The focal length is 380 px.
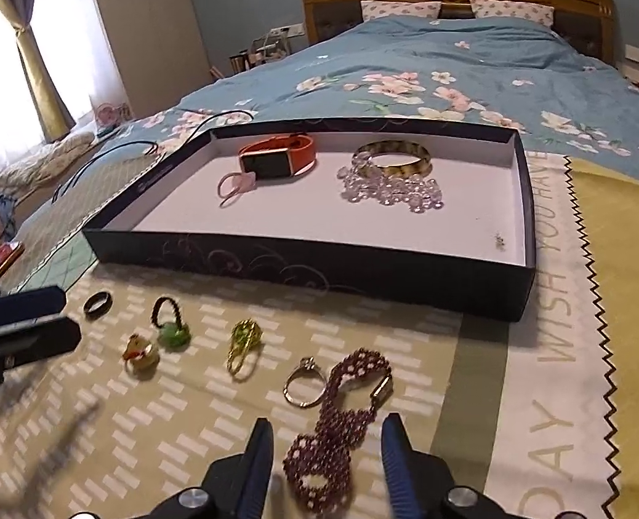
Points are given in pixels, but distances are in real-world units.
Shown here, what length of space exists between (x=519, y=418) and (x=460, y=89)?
2.710 ft

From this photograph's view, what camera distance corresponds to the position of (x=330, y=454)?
0.402 feet

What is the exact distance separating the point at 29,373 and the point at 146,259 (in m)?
0.113

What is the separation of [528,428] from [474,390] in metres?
0.027

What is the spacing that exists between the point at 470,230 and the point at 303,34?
8.343 feet

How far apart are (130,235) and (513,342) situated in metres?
0.230

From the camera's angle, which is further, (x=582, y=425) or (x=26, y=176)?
(x=26, y=176)

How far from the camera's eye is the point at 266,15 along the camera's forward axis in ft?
7.395

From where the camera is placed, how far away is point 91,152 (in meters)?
1.982

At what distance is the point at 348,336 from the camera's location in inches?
6.57

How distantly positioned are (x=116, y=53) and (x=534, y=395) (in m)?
2.726

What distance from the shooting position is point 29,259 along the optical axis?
316mm

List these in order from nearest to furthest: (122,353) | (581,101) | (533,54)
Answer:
1. (122,353)
2. (581,101)
3. (533,54)

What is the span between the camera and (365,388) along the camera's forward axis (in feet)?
0.470

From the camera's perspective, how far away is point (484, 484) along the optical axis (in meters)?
0.103

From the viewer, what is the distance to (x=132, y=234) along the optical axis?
226mm

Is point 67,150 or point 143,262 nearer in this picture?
point 143,262

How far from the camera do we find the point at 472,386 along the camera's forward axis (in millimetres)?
135

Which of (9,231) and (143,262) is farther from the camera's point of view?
(9,231)

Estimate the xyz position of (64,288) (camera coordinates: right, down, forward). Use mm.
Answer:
(-202, 13, 252)

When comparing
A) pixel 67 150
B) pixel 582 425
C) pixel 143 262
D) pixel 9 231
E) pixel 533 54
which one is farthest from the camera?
pixel 67 150

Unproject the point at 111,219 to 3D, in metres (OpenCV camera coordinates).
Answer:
(-0.169, -0.040, 0.278)

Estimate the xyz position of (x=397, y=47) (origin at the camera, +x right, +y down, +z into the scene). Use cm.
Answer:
(26.5, -76.8, 117.1)
